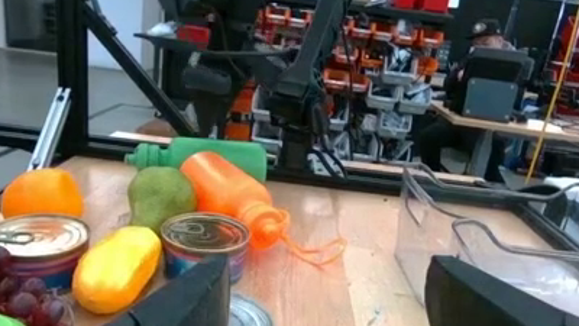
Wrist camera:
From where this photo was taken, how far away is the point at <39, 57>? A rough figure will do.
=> Estimated at 5.28 m.
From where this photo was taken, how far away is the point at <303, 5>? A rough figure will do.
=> Estimated at 2.60 m.
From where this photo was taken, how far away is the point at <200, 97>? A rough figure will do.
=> Estimated at 0.59 m.
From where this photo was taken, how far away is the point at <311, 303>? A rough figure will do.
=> Estimated at 0.43 m.
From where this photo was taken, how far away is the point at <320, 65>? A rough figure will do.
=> Estimated at 0.72 m.
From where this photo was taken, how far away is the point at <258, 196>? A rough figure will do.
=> Estimated at 0.51 m.
